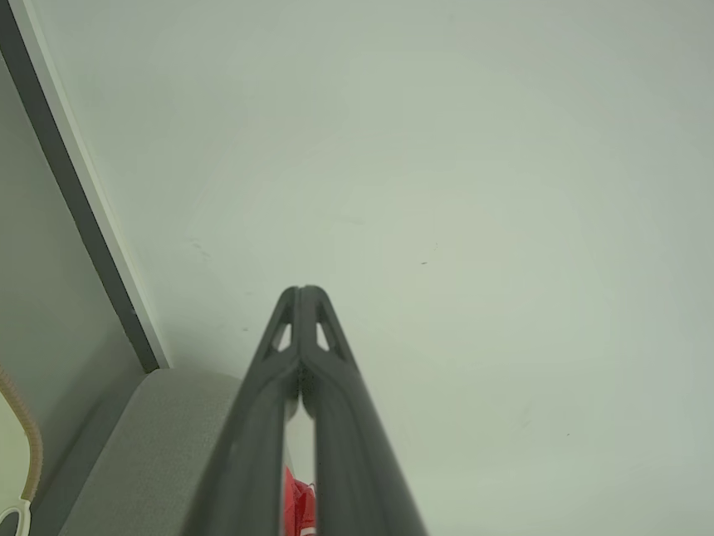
Which is nearest the camera out of pixel (542, 254) and pixel (238, 66)?
A: pixel (542, 254)
B: pixel (238, 66)
B
Need depth of pixel (108, 185) from the camera.
A: 578 millimeters
B: 911 millimeters
A
Check which of pixel (304, 190) and pixel (196, 71) is farther from the camera.
A: pixel (304, 190)
B: pixel (196, 71)
A
Find the distance between pixel (62, 129) and the camera.
A: 254 millimeters
B: 2308 millimeters
C: 530 millimeters
D: 1106 millimeters
C
the depth at pixel (261, 63)?
A: 519 millimeters
B: 836 millimeters
A
Estimate the distance that separates pixel (238, 66) and pixel (108, 185).
A: 174 millimeters
B: 274 millimeters
C: 677 millimeters
D: 430 millimeters
B
